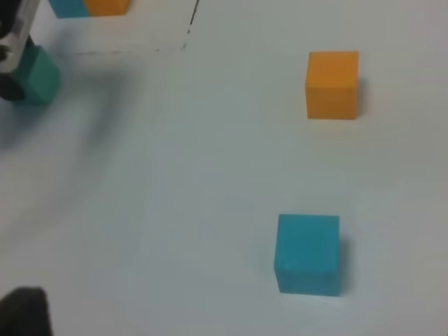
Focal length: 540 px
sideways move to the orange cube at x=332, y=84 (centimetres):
right: 8.4
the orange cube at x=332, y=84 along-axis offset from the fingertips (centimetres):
32.7
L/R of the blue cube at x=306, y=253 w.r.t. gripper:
right
